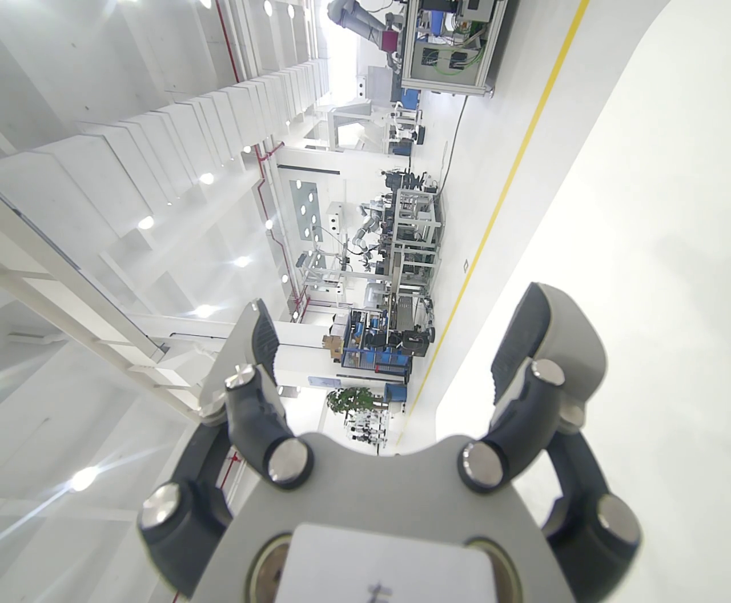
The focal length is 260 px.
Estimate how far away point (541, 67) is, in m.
1.72
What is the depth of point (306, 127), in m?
5.83
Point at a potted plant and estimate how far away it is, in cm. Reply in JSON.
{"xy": [346, 398], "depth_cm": 576.0}
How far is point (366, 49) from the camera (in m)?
4.67
